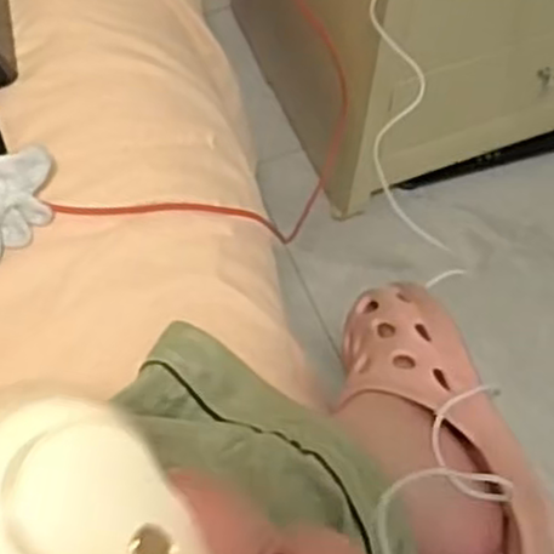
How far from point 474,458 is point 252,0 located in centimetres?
78.5

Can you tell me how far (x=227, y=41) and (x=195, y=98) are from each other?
2.065ft

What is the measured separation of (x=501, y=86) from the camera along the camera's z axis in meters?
1.037

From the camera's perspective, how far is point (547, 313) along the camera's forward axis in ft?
3.720

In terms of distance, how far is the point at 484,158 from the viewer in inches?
46.88

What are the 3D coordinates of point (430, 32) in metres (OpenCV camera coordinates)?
(0.149, -0.237, 0.868)

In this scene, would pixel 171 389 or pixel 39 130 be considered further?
pixel 39 130

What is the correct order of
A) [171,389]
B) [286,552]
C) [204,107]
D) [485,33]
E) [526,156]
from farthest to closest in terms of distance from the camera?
[526,156] → [485,33] → [204,107] → [171,389] → [286,552]

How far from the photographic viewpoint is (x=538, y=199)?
119.8cm

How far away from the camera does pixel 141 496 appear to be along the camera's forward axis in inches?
10.41

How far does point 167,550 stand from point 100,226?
373 mm

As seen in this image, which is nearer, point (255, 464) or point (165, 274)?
point (255, 464)

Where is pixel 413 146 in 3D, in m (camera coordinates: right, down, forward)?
(0.161, -0.156, 1.072)

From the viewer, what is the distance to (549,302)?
113.9 centimetres

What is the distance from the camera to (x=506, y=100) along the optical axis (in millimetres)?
1061

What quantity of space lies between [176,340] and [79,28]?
272 millimetres

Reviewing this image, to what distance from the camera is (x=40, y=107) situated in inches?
25.29

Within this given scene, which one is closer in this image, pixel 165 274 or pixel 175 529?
pixel 175 529

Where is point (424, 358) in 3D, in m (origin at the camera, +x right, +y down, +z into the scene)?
(0.099, 0.054, 0.622)

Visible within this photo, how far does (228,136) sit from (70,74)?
0.139 meters

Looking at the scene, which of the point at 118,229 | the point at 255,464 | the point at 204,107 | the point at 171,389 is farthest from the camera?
the point at 204,107

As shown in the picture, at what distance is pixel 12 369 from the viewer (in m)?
0.548

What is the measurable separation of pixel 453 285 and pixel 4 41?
65.5 cm
